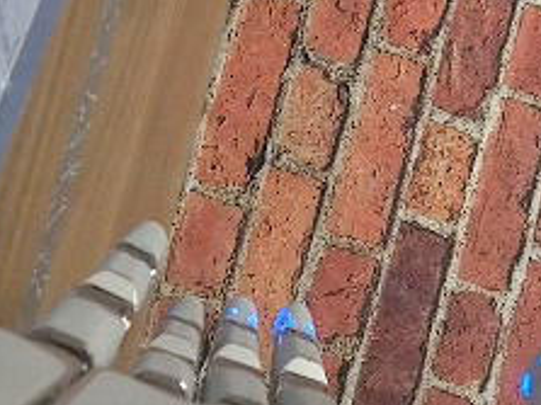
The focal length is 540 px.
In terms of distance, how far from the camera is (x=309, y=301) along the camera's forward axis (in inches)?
20.10

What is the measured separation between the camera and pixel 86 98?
27.0 cm

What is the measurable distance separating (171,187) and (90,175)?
183mm

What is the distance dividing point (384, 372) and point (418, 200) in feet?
0.52

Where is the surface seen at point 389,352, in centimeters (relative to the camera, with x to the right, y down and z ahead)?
(11.6, 13.6, 50.3)

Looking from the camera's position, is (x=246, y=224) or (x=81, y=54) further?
(x=246, y=224)

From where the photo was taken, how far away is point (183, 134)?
47.8 cm

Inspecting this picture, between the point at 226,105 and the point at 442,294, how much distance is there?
27.1 cm

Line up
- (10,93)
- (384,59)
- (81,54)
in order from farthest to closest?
(384,59), (81,54), (10,93)

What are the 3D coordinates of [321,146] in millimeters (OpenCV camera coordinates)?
(51, -47, 536)

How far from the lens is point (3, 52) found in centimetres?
19.5

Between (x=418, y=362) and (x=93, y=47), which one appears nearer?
(x=93, y=47)

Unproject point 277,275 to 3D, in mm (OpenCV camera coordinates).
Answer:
(8, 67, 514)

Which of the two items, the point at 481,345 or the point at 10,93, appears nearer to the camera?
the point at 10,93

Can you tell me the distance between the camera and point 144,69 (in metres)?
0.34

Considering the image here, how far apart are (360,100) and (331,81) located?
34mm

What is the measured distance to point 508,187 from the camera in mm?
535

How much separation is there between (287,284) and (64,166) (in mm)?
289

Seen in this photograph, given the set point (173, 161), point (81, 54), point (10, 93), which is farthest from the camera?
point (173, 161)

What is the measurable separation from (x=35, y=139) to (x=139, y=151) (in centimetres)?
14.0

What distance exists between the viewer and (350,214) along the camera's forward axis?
1.722ft

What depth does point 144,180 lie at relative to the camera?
0.39m

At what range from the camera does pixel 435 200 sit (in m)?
0.53
